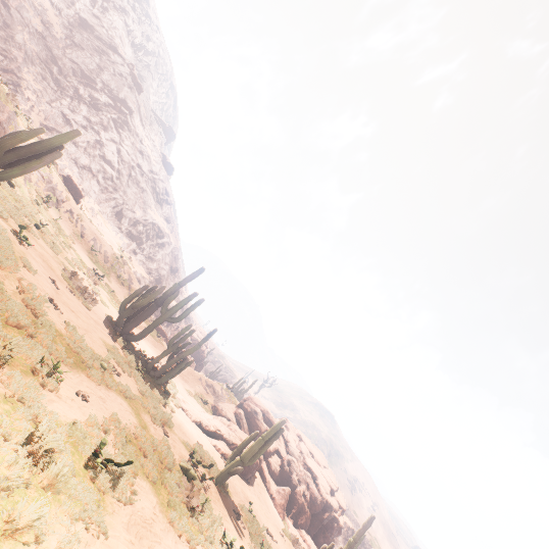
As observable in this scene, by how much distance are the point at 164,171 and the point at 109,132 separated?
51.6 feet

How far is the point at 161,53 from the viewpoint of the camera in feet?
242

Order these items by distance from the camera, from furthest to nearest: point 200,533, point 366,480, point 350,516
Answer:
point 366,480 → point 350,516 → point 200,533

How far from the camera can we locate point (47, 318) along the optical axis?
921 cm

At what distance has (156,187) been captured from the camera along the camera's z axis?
183 ft

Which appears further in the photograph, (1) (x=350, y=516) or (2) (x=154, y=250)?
(1) (x=350, y=516)

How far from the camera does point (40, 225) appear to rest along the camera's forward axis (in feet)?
58.6

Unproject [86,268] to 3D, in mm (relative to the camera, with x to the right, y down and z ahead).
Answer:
(-12826, -462, 23165)

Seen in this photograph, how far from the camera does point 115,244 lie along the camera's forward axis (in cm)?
3957

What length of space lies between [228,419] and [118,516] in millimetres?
19925

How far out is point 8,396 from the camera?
18.9 ft

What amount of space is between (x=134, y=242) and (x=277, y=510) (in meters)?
36.5

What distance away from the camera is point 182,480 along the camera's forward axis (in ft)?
30.8

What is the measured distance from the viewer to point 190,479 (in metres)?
10.8

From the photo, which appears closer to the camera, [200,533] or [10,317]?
[10,317]

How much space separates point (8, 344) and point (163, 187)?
56891 millimetres

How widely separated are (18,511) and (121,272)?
2902 centimetres

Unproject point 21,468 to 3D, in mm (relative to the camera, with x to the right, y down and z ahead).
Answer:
(-3467, 2665, 4830)

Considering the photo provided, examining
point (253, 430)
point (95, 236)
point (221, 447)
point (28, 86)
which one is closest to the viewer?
point (221, 447)

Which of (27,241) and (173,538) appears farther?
(27,241)

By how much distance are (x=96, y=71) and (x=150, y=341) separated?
43286 millimetres

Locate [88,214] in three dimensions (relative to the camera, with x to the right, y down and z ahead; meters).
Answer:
(-20.60, -6.76, 37.34)

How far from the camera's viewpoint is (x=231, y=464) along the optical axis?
1350 cm
